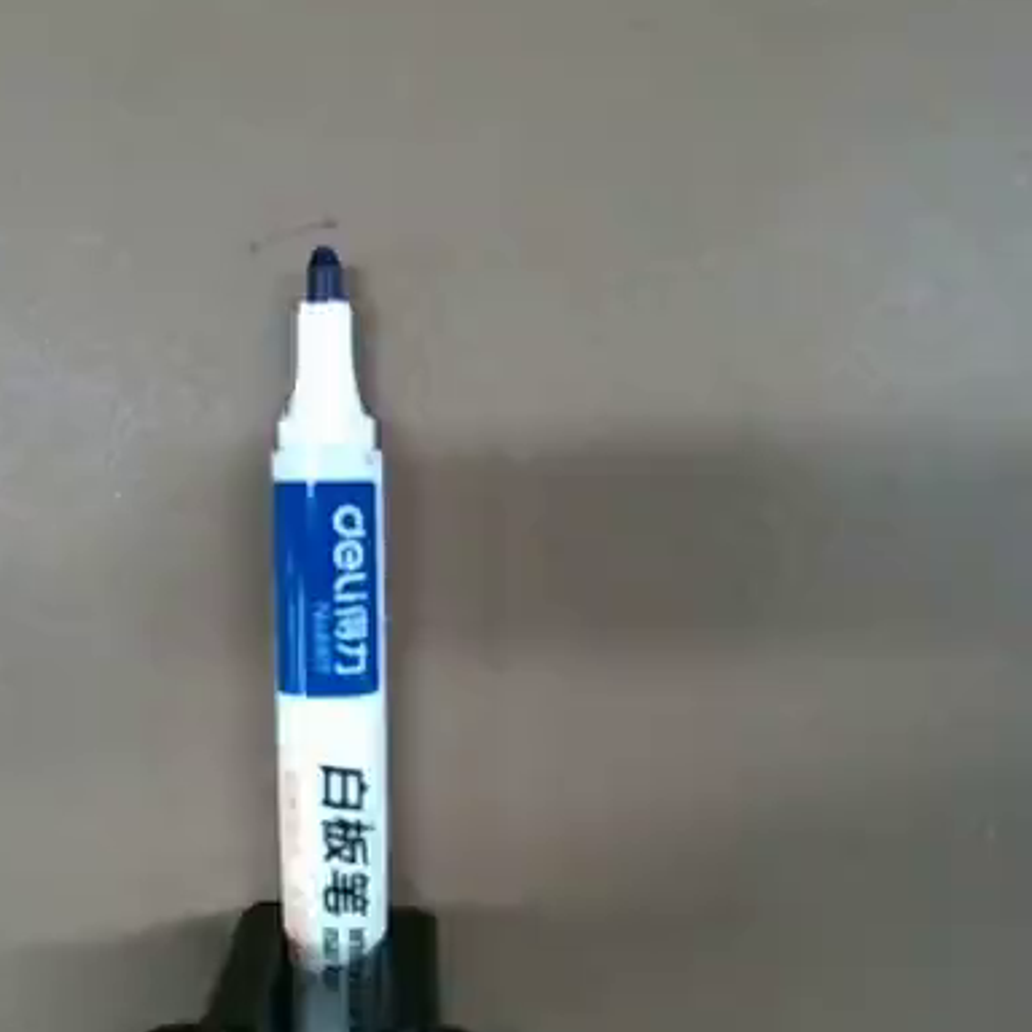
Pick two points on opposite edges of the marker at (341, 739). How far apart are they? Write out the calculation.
True size ≈ 1.4 cm
Edges: (276, 741), (384, 739)
Size in pixels = √((384 − 276)² + (741 − 739)²) = 108 px
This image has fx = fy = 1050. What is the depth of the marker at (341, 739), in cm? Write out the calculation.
Depth = focal length × true size ÷ size in pixels = 1050 × 1.4 ÷ 108 = 13.6 cm
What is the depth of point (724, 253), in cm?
14.3
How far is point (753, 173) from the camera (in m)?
0.14
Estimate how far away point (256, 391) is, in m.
0.15
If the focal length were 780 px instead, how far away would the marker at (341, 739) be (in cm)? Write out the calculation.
Depth = focal length × true size ÷ size in pixels = 780 × 1.4 ÷ 108 = 10.1 cm
